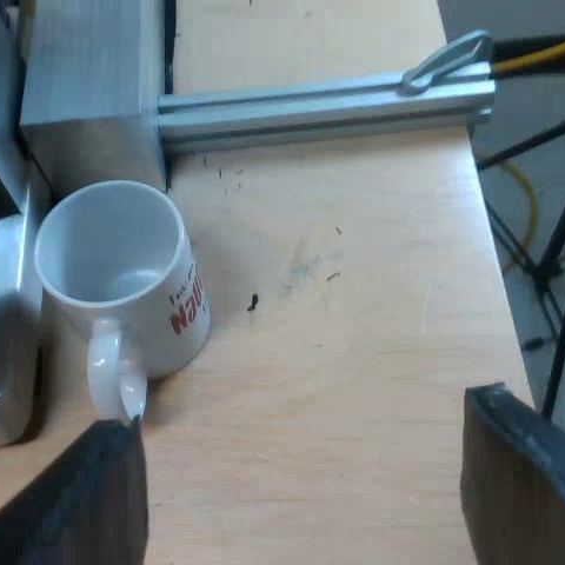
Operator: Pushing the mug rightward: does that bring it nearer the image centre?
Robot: yes
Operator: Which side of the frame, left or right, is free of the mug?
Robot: right
